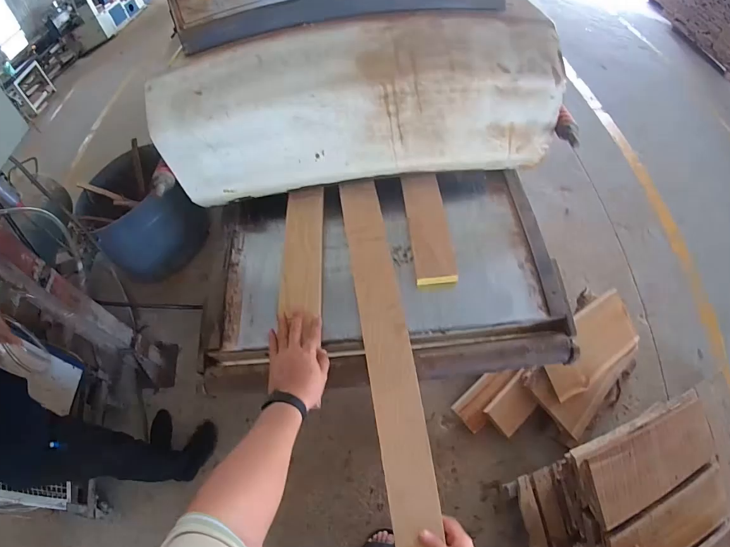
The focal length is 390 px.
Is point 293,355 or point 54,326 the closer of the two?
point 293,355

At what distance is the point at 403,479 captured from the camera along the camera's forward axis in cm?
51.9

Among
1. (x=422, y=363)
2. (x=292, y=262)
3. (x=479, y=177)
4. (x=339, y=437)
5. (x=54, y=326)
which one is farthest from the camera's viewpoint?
(x=54, y=326)

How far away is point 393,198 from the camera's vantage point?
31.79 inches

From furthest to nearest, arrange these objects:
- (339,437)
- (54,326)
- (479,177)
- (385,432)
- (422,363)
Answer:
(54,326) > (339,437) > (479,177) > (422,363) > (385,432)

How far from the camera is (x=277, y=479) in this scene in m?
0.444

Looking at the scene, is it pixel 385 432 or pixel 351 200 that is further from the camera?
pixel 351 200

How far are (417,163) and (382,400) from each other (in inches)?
17.70

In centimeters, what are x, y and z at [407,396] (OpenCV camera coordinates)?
(6.7, 19.2, 59.0)

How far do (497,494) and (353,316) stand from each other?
39.53 inches

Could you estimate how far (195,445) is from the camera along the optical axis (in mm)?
1322

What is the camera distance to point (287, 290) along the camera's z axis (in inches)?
27.89

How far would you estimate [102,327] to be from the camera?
1.213 metres

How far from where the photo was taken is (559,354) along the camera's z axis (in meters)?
0.633

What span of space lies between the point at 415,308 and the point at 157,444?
1307mm

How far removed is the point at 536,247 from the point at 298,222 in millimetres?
485

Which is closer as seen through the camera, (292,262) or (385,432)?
(385,432)

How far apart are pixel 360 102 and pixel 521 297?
44.5 centimetres

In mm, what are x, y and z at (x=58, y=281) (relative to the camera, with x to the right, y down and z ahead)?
(-982, -5, 969)

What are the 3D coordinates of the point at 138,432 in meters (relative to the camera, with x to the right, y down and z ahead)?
(-1.001, 0.674, 1.393)

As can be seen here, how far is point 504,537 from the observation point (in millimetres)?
1116

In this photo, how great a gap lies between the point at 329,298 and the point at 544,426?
1219 millimetres

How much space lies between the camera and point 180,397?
59.72 inches
